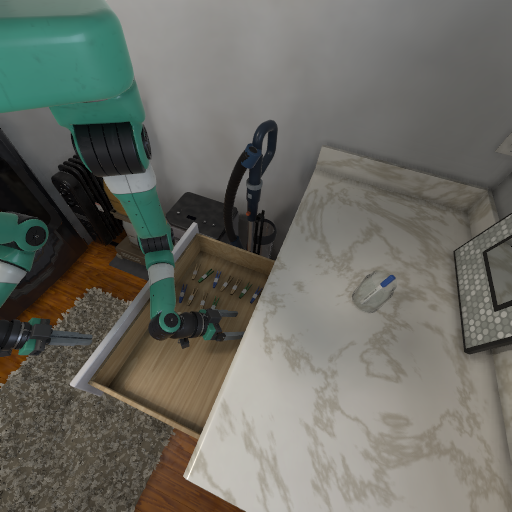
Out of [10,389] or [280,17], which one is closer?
[280,17]

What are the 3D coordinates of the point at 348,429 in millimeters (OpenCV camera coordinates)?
(201, 377, 554)

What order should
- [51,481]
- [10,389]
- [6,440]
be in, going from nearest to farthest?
[51,481] < [6,440] < [10,389]

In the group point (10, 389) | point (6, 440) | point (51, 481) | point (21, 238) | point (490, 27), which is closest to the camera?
point (21, 238)

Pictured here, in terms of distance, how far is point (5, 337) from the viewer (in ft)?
1.879

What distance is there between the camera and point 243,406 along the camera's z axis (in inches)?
22.29

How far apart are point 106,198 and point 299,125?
4.434 feet

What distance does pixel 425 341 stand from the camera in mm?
684

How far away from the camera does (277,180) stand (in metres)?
1.256

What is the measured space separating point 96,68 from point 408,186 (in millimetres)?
1080

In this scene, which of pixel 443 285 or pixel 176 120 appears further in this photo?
pixel 176 120

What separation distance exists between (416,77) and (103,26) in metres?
0.882

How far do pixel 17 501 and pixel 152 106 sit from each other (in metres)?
1.840

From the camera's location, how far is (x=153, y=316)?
2.007 ft

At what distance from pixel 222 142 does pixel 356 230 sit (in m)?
0.748

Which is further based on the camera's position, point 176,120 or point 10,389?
point 10,389

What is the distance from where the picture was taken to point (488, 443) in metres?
0.556

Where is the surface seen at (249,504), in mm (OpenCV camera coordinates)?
(-12, 462, 474)

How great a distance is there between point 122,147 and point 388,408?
2.477 feet

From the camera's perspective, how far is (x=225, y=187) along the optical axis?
4.659ft

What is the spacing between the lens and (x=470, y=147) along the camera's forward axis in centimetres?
86.4

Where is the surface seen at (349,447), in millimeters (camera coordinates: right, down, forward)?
(197, 403, 535)

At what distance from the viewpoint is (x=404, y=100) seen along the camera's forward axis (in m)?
0.835
